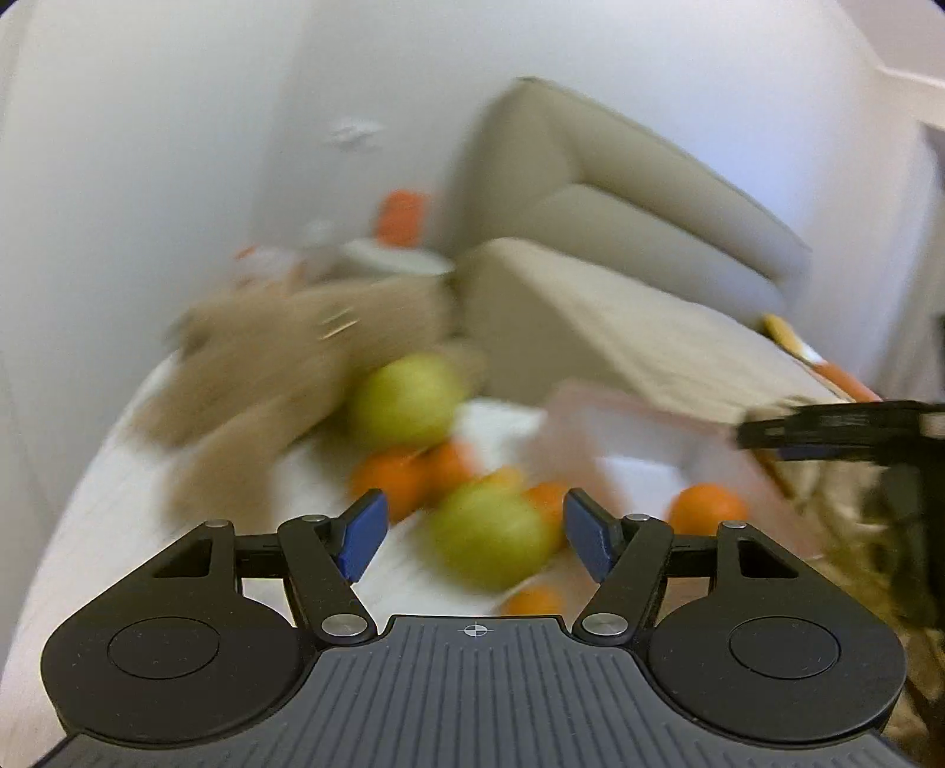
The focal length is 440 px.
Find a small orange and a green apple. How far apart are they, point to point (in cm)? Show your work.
Small orange: pixel (395, 470), depth: about 24.6 cm
Green apple: pixel (487, 534), depth: about 21.8 cm
Gap in the image plane: about 5.9 cm
Depth gap = 24.6 - 21.8 = 2.8 cm
Total distance = sqrt(gap in the image plane^2 + depth gap^2) = sqrt(5.9^2 + 2.8^2) = 6.5 cm
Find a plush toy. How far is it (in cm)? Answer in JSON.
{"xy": [267, 364], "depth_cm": 21.8}
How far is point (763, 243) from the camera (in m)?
1.621
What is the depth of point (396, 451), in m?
0.255
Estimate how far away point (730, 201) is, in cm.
149.8
